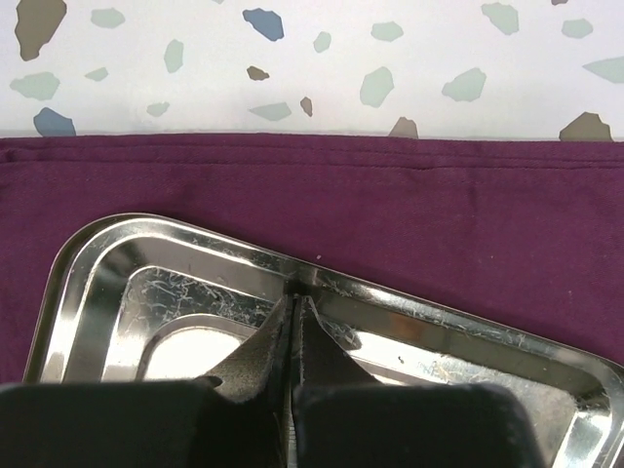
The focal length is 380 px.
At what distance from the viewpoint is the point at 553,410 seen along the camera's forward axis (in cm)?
16.5

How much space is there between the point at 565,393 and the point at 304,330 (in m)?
0.132

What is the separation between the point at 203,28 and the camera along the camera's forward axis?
13.6cm

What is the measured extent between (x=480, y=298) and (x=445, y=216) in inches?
1.46

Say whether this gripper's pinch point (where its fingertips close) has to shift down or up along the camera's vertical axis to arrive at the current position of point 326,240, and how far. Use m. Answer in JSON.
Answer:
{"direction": "up", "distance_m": 0.023}

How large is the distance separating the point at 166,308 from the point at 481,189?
0.131 m

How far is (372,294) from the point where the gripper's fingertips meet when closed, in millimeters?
30

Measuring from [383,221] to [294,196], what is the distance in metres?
0.035

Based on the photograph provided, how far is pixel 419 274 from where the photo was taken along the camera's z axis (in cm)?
15.1

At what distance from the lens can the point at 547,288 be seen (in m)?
0.153

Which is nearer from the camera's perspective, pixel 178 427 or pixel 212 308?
pixel 178 427

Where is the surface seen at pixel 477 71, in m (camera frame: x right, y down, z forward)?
(0.059, -0.062, 0.141)

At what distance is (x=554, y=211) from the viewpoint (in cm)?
14.8

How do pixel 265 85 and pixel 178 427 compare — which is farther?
pixel 265 85

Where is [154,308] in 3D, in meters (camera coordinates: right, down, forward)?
(-0.065, 0.028, 0.149)

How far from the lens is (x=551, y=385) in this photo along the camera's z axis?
16.2cm

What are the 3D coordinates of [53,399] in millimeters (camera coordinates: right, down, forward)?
(-23, 14, 32)

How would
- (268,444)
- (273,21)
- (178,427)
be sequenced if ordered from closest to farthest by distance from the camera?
(178,427) < (268,444) < (273,21)

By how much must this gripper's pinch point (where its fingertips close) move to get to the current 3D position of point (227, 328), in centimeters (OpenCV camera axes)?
(-2.8, 1.2, 0.3)

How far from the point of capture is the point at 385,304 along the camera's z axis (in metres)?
0.151

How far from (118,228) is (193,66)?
0.066 meters

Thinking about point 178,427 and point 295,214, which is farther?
point 295,214

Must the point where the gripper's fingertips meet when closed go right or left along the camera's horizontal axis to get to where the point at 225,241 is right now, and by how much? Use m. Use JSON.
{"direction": "left", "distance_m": 0.027}

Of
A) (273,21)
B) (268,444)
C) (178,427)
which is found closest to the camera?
(178,427)

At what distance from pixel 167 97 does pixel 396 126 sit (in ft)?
0.283

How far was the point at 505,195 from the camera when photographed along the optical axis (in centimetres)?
14.6

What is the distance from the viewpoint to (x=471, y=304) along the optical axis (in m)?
0.154
